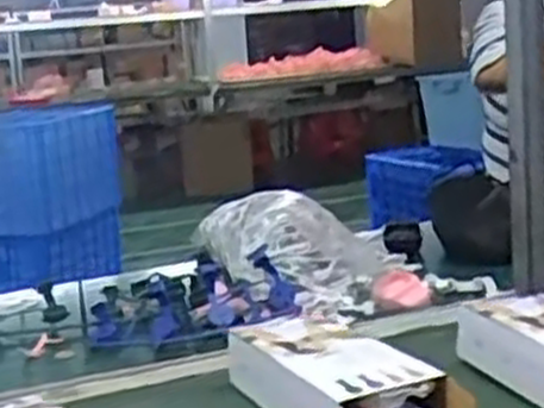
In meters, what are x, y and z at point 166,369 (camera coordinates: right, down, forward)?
(-0.101, 0.156, 0.899)

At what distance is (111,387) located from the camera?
0.868 metres

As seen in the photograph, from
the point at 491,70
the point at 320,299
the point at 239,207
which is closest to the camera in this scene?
the point at 320,299

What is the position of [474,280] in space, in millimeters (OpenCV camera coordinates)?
(222, 84, 1105)

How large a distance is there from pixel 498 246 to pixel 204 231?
0.375 m

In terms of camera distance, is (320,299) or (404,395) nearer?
(404,395)

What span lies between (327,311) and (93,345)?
0.814 ft

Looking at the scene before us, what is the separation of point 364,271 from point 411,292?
57 millimetres

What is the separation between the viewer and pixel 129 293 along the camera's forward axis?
1096 mm

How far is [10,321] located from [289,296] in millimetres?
310

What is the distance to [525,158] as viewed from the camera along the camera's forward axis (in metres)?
1.068

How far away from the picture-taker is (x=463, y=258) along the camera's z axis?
1.249 meters

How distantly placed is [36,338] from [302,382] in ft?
1.195

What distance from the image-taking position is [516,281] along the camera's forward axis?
1.088 metres

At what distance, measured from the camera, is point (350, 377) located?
0.756 meters

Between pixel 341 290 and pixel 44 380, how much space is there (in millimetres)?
342

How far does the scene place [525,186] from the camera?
107.2 centimetres

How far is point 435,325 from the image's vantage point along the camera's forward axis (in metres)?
1.007

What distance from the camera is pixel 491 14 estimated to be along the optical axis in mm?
1383

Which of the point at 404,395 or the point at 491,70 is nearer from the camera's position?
the point at 404,395

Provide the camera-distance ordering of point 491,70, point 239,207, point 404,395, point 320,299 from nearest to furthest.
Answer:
1. point 404,395
2. point 320,299
3. point 239,207
4. point 491,70

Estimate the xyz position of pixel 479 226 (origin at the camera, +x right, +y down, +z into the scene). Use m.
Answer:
(0.262, 0.028, 1.270)
